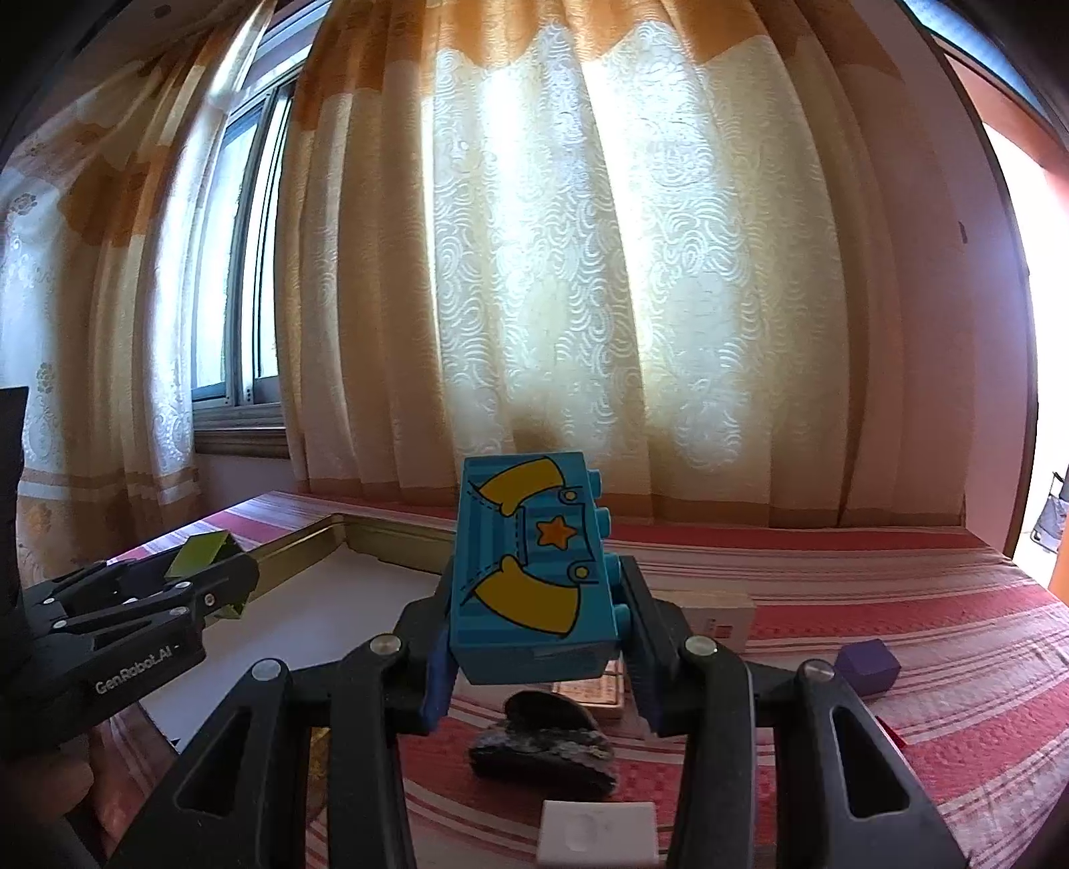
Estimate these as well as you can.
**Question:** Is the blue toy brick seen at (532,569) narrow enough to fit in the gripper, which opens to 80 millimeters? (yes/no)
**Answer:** yes

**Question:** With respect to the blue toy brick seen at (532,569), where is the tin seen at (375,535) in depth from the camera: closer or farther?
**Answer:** farther

